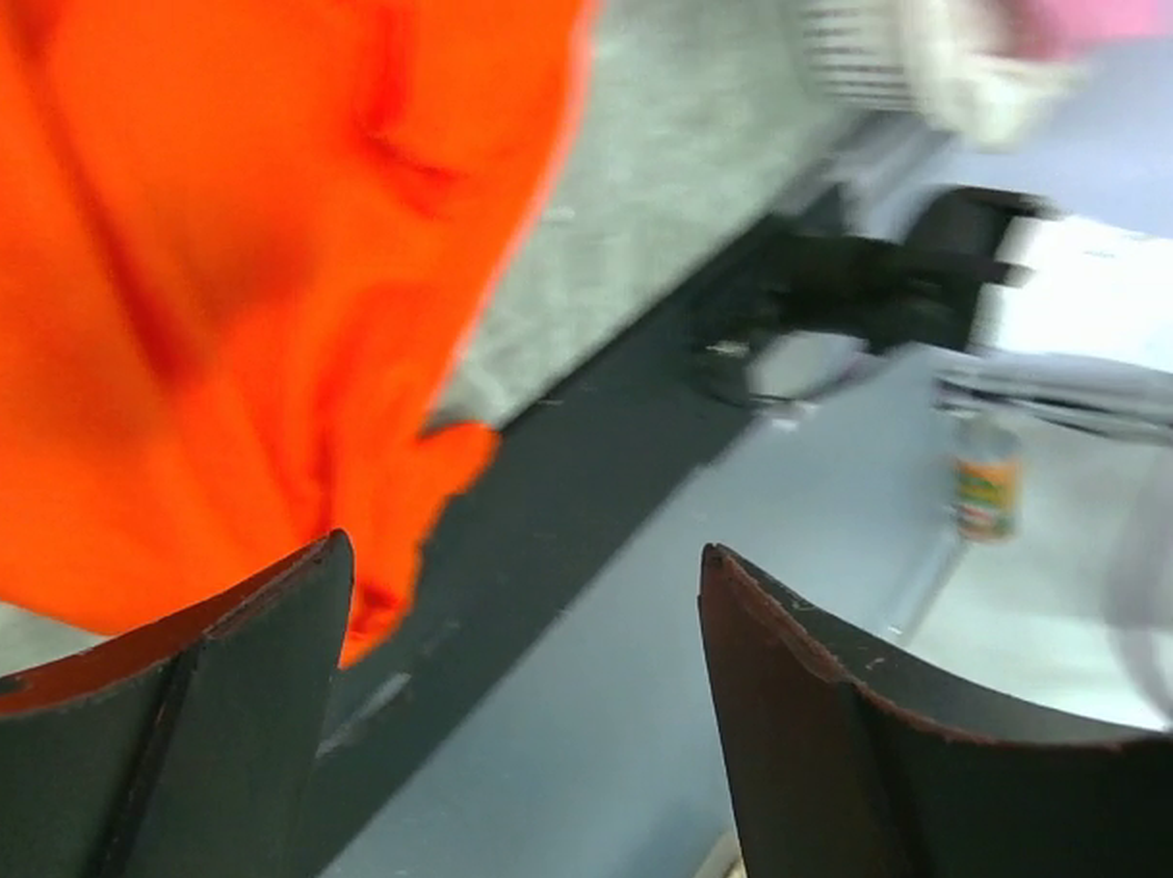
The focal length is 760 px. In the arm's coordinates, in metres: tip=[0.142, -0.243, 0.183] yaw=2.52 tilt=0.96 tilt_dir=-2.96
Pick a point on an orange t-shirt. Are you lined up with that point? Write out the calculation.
Orange t-shirt: at (210, 289)
Going straight down, the gripper lands at: (220, 437)
Gap right in the image ≈ 0.002 m
Gap up in the image ≈ 0.050 m
Image right, in the arm's axes = (cos(yaw), sin(yaw)) = (cos(2.52), sin(2.52)) = (-0.813, 0.582)
Image up, in the arm's axes = (-sin(yaw), cos(yaw)) = (-0.582, -0.813)
Move = gap right × image right + gap up × image up = 0.002 × (-0.813, 0.582) + 0.050 × (-0.582, -0.813) = (-0.031, -0.039) m
Goal = tip + move = (0.142, -0.243) + (-0.031, -0.039) = (0.111, -0.282) m
Distance to move = √((-0.031)² + (-0.039)²) = 0.050 m
Lined up (within 0.02 m)? 0.050 ≥ 0.02, so no
